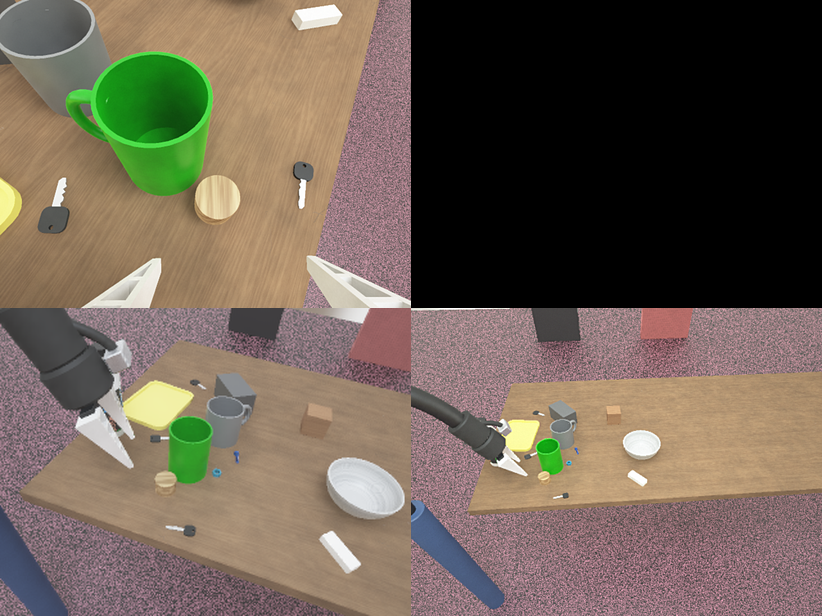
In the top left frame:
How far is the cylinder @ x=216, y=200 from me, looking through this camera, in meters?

0.207

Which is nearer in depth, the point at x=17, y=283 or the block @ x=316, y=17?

point at x=17, y=283

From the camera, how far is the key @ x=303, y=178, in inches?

9.8

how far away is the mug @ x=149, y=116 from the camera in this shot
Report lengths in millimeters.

237

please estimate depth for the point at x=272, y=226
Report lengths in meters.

0.229

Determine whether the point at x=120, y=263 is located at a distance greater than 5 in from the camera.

Yep

